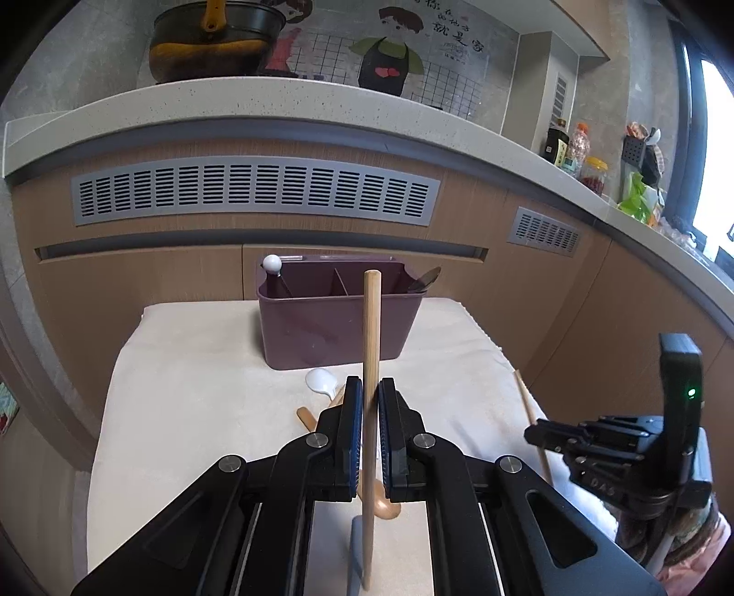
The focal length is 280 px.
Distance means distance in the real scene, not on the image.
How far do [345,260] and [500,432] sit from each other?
0.943 feet

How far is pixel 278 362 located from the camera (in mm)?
313

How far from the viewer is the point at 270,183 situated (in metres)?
0.338

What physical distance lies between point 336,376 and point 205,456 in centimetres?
18.0

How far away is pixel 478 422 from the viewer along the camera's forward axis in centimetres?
30.6

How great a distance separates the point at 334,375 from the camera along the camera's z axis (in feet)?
1.090

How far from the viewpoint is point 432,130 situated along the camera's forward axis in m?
0.331

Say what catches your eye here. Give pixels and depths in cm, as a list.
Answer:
- white cloth (184, 390): 25.9 cm
- white-knobbed utensil (272, 266): 29.5 cm
- wooden chopstick (369, 349): 11.7 cm
- maroon utensil caddy (337, 317): 29.7 cm

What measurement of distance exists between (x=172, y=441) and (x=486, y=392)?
0.377 metres

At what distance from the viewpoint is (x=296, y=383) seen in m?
0.311

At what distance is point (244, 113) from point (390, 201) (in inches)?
9.72

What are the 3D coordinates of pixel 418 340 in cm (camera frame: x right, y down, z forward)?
(7.6, 4.6, 42.0)

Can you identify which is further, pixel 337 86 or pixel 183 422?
pixel 337 86

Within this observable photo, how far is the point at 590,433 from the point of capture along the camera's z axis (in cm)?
17.0

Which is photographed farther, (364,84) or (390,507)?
(364,84)

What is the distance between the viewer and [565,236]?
56.1 cm

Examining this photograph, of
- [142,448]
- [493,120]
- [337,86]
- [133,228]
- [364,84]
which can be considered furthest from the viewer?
[493,120]

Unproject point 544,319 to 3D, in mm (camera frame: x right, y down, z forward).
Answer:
(532, 29, 732)
